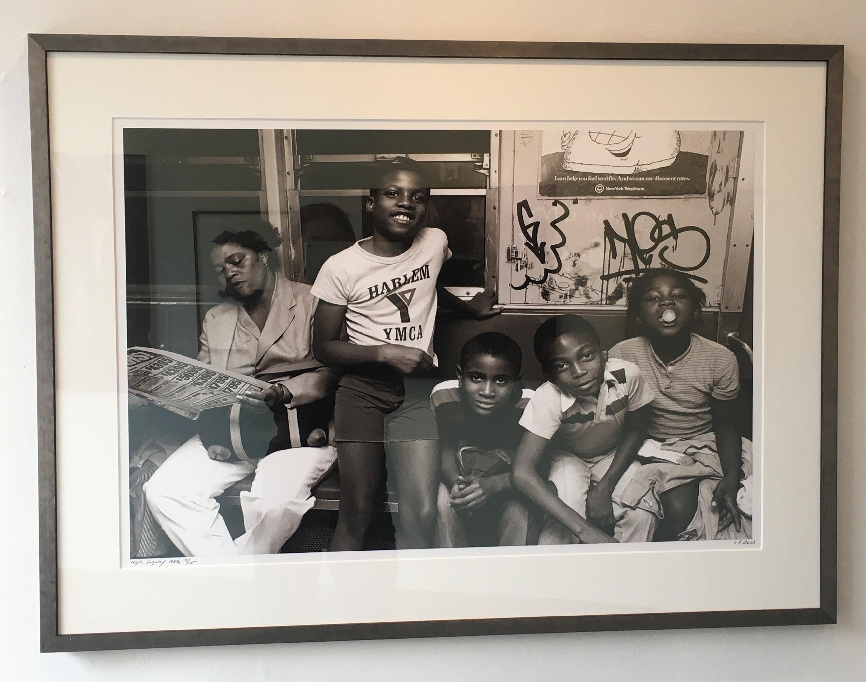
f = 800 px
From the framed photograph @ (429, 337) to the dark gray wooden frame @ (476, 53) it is twenty-eight centimetres.
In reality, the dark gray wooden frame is seventy-eight centimetres wide.
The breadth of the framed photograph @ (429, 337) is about seventy-eight centimetres.
